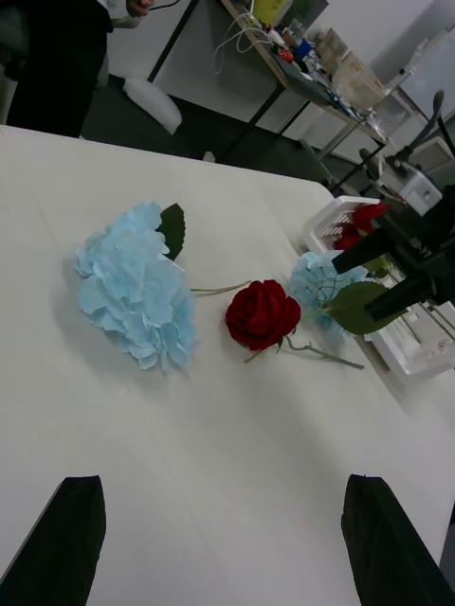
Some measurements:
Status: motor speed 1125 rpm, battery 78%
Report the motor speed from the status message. 1125 rpm
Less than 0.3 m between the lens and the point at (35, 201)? No.
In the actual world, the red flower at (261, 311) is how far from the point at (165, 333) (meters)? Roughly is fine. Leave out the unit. 0.14
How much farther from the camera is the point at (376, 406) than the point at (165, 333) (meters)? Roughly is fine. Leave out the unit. 0.27
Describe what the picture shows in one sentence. Blue and red artificial flowers lie on a white table, with a black robotic gripper reaching in near a white basket on the right.
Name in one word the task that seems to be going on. Sorting
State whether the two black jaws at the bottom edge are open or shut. Open
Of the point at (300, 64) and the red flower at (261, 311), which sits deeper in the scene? point at (300, 64)
